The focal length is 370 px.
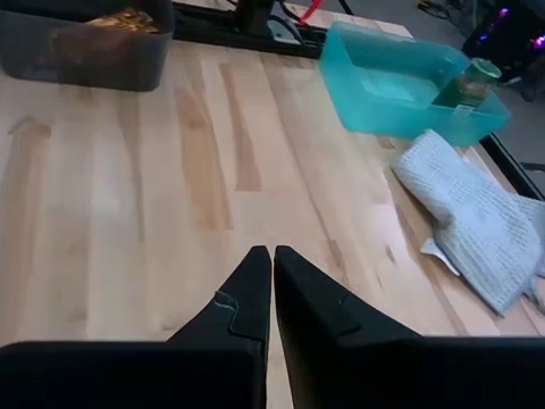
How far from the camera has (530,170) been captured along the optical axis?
2.455 metres

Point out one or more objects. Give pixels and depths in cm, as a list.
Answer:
- dark tray (51, 51): 37.9 cm
- pale grey cloth (478, 222): 45.2 cm

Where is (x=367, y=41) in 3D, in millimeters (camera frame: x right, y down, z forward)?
(158, -273, 625)

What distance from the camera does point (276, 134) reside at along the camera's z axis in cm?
47.9

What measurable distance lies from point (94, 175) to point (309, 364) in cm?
34.1

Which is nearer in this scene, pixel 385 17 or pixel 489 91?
pixel 489 91

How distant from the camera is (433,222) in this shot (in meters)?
0.473

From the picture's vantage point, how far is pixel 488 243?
0.440 m

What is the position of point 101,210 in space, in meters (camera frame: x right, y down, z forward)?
(-0.160, 0.006, 0.333)

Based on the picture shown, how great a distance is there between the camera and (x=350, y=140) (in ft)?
1.713

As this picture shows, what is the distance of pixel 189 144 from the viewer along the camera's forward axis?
42.0 centimetres

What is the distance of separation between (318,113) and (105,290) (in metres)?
0.379

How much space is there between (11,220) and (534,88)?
12.406 feet

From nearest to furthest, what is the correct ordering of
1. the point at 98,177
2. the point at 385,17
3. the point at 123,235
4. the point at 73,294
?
the point at 73,294
the point at 123,235
the point at 98,177
the point at 385,17

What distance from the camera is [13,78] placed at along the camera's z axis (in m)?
0.393

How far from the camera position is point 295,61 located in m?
0.607

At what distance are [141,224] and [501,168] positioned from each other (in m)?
0.551

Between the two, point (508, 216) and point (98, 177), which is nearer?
point (98, 177)
